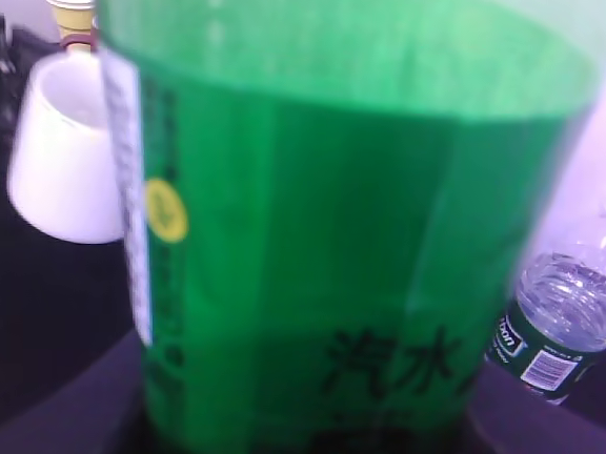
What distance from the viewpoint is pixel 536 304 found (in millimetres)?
303

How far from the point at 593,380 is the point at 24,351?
14.85 inches

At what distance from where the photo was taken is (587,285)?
30.0cm

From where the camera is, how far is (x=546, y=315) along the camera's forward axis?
11.77 inches

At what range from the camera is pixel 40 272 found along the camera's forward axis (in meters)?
0.37

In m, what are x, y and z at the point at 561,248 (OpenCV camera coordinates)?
(0.156, 0.013, 0.318)

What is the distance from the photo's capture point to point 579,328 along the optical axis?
0.29m

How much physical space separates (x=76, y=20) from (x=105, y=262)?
1.091 ft

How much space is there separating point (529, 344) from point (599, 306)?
43 mm

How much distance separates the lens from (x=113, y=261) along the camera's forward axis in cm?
38.5

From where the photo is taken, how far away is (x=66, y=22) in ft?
1.88

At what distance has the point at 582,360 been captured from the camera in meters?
0.30

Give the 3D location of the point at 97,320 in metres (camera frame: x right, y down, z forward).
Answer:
(-0.138, 0.062, 0.348)

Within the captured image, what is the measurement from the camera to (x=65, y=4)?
56.3cm

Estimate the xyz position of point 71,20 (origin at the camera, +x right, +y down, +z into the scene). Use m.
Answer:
(-0.258, -0.231, 0.569)
